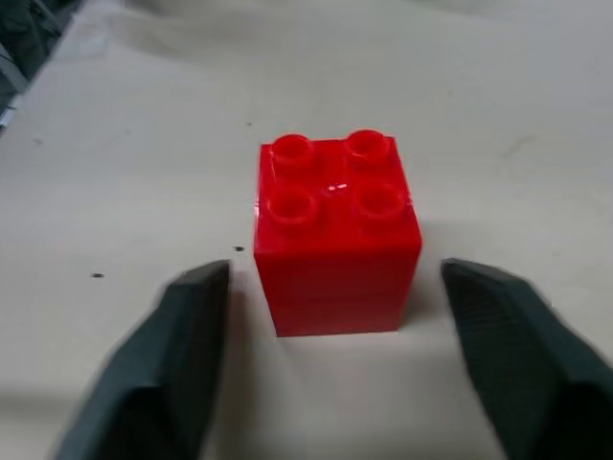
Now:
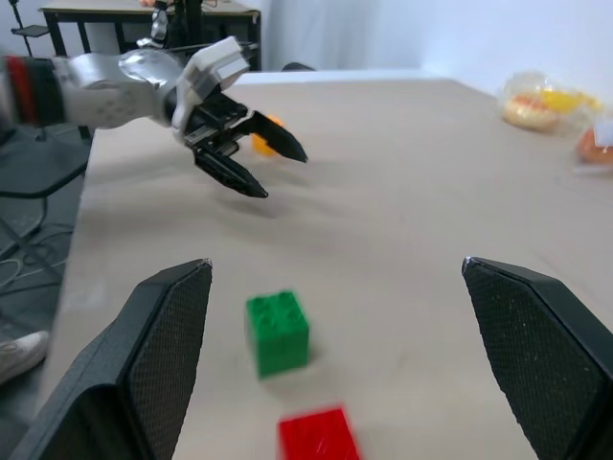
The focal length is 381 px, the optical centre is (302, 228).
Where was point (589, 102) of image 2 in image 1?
out of view
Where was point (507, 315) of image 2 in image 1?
on the gripper
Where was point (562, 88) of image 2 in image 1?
out of view
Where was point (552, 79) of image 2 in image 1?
out of view
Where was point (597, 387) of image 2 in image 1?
on the gripper
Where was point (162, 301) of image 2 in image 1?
on the gripper
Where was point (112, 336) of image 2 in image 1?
on the gripper
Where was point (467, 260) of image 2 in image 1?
on the gripper
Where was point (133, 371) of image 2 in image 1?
on the gripper
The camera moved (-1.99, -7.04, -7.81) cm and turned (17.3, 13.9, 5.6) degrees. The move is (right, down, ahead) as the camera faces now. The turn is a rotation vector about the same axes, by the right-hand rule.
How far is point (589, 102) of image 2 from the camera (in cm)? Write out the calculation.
Same point in image 1: out of view, so can't triangulate
Depth by eye ≈ 62.4 cm
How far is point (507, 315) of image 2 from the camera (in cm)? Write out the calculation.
Same point in image 1: it moves with the camera, so can't triangulate
Depth by eye ≈ 8.1 cm
